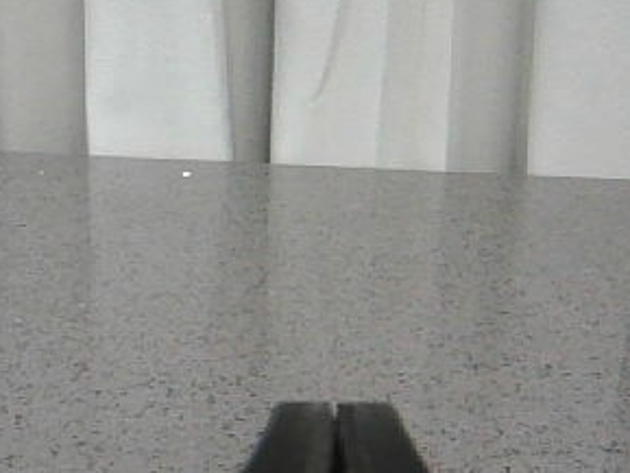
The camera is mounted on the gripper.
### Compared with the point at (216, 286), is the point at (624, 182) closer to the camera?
no

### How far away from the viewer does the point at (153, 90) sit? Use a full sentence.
From the look of it, the point at (153, 90) is 30.0 inches from the camera.

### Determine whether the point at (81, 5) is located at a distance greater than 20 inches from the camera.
yes

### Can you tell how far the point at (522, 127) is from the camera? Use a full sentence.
The point at (522, 127) has a depth from the camera of 30.5 inches.

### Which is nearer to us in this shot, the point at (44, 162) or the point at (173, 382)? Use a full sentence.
Of the point at (44, 162) and the point at (173, 382), the one in front from the camera's view is the point at (173, 382).

